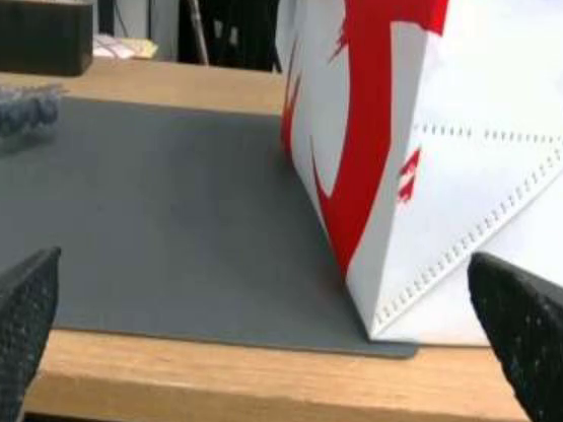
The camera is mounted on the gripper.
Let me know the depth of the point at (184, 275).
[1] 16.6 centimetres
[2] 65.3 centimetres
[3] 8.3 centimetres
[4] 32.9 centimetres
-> [4] 32.9 centimetres
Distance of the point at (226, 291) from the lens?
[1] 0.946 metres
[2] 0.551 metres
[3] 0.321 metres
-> [3] 0.321 metres
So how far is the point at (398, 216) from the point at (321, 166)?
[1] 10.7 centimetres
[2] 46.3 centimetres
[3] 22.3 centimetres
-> [1] 10.7 centimetres
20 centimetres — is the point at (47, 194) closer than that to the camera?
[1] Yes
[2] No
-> [2] No
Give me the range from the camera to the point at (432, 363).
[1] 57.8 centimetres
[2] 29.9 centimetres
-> [2] 29.9 centimetres
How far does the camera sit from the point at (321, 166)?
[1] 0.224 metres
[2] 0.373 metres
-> [2] 0.373 metres
